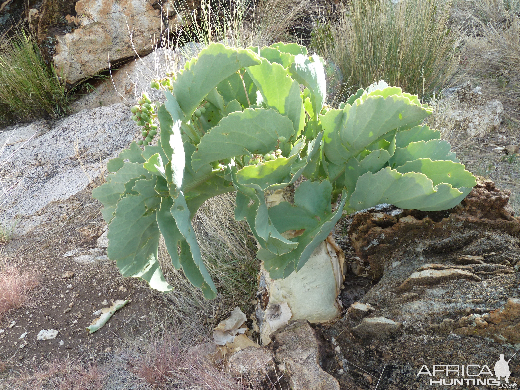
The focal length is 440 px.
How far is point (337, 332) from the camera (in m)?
1.263
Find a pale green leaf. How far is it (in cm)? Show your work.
Position in the image: (243, 136)
Opposite edges: (193, 154), (290, 120)
Span in pixels = sqrt((290 - 193)**2 + (154 - 120)**2) = 103 px
True span ~ 24.9 cm
Depth = focal length * true span / span in pixels = 440 * 24.9 / 103 = 106.4 cm
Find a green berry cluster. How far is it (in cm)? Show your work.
Position in the image: (145, 118)
Opposite edges: (143, 92), (148, 144)
Span in pixels = sqrt((148 - 143)**2 + (144 - 92)**2) = 52 px
True span ~ 13.7 cm
Depth = focal length * true span / span in pixels = 440 * 13.7 / 52 = 115.9 cm
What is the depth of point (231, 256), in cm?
194.5
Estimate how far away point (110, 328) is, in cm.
182.2
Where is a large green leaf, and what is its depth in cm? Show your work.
Position in the image: (409, 189)
Opposite edges: (354, 191), (470, 187)
Span in pixels = sqrt((470 - 354)**2 + (191 - 187)**2) = 116 px
True span ~ 29.6 cm
Depth = focal length * true span / span in pixels = 440 * 29.6 / 116 = 112.3 cm
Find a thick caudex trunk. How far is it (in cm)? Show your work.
Position in the image: (301, 288)
Opposite edges: (261, 341), (336, 244)
Span in pixels = sqrt((336 - 261)**2 + (341 - 244)**2) = 123 px
True span ~ 36.7 cm
Depth = focal length * true span / span in pixels = 440 * 36.7 / 123 = 131.3 cm
